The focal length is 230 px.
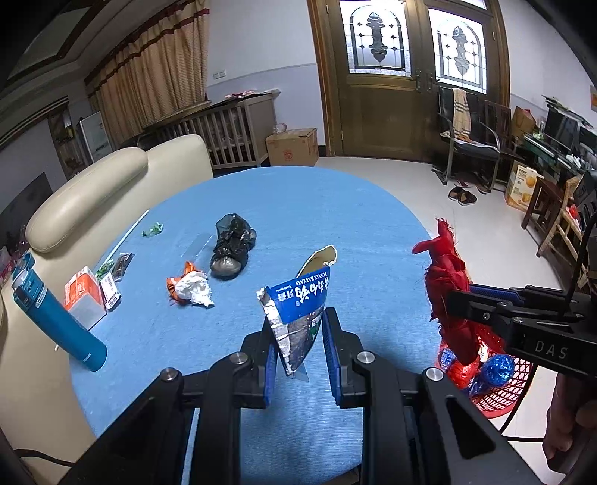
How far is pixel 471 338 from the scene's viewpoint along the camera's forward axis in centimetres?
12.5

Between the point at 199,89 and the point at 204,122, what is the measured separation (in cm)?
85.9

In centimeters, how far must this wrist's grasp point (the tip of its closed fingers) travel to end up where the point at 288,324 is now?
4.3

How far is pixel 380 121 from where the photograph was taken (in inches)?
79.60

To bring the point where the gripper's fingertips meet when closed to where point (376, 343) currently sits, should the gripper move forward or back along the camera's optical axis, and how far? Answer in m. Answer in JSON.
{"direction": "forward", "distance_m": 0.129}

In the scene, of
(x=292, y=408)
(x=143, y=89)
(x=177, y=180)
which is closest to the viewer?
(x=292, y=408)

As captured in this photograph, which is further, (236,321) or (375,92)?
(375,92)

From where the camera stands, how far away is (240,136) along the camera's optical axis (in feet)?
6.12

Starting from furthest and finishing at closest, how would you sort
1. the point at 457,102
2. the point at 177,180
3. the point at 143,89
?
the point at 143,89, the point at 457,102, the point at 177,180

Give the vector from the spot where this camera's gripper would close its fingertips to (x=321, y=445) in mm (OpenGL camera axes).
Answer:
(26, -162, -48)

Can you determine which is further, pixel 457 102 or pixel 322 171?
pixel 457 102

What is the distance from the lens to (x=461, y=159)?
1.91m

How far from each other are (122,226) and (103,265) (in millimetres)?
189

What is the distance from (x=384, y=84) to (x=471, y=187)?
1.34m

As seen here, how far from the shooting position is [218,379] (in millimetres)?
63

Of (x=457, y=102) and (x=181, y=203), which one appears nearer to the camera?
(x=181, y=203)

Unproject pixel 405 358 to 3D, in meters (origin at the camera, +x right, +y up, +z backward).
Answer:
(0.130, -0.123, -0.237)

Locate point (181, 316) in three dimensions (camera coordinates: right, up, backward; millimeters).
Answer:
(-188, -96, -327)

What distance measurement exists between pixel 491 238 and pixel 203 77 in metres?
3.29

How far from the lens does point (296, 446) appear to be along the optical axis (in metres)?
0.18

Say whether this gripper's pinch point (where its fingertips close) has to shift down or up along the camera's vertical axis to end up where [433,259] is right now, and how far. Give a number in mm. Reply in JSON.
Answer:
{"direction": "up", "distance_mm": 33}

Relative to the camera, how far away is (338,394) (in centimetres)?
6.4

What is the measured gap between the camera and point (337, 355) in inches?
3.11

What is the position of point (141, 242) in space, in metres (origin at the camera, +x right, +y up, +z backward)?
(-0.424, 0.039, -0.518)

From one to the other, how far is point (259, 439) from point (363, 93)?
102.98 inches

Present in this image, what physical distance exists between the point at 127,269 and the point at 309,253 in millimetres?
429

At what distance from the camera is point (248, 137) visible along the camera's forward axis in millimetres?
1860
